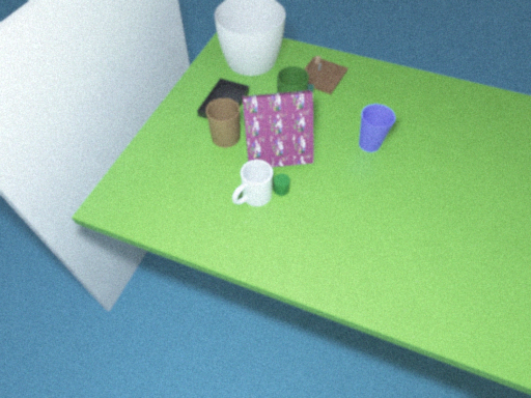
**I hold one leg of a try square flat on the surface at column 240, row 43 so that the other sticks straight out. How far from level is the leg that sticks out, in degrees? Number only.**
3

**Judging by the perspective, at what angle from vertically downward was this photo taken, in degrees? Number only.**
35

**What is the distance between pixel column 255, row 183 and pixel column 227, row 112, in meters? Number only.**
0.256

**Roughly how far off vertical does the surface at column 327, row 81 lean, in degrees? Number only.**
90

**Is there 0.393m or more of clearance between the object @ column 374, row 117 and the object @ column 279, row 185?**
nope

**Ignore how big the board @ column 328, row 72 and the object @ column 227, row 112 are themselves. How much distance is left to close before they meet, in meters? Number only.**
0.244

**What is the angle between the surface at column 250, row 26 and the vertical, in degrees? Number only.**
11

